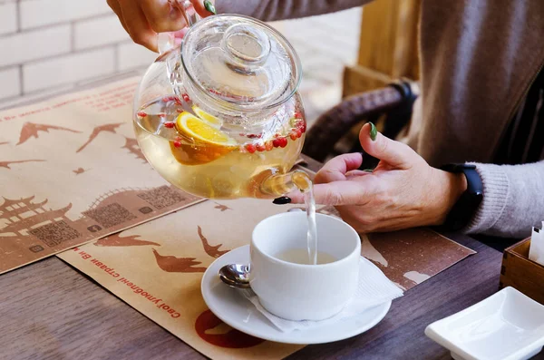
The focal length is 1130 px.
| sensor-to-glass teapot at column 224, row 111 distance | 930 millimeters |
| the teapot lid at column 240, row 62 range from camera | 934 millimeters |
| the black wristwatch at column 465, row 198 distance from viewpoint | 1090 millimeters |
